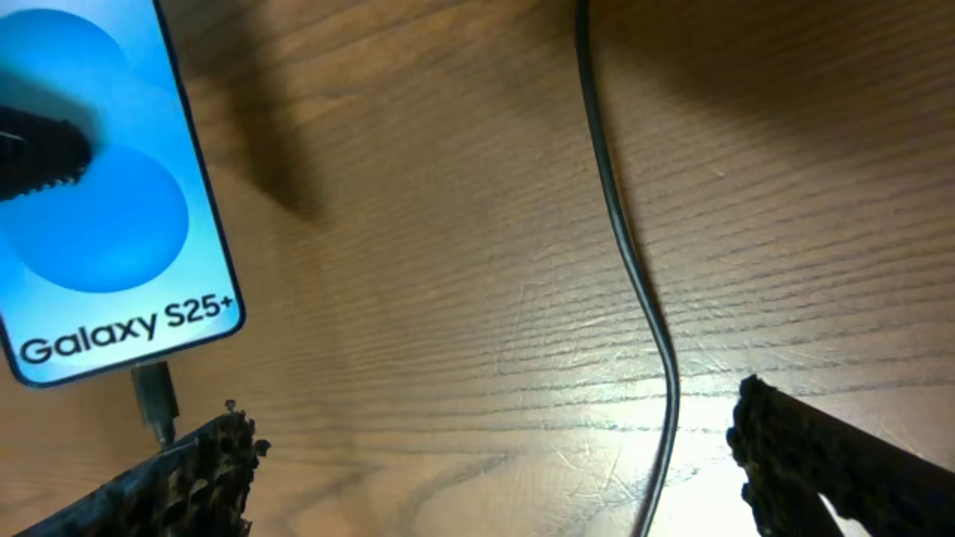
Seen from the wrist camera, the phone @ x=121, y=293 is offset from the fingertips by 0.126 metres to the left.
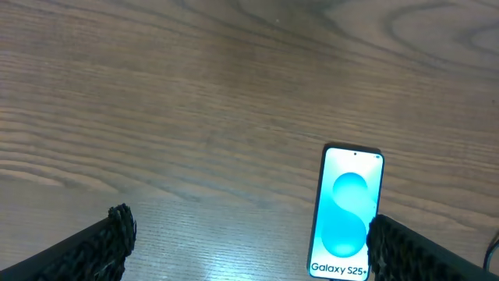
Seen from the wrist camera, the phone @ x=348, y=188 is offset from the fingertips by 0.117 metres to the right.
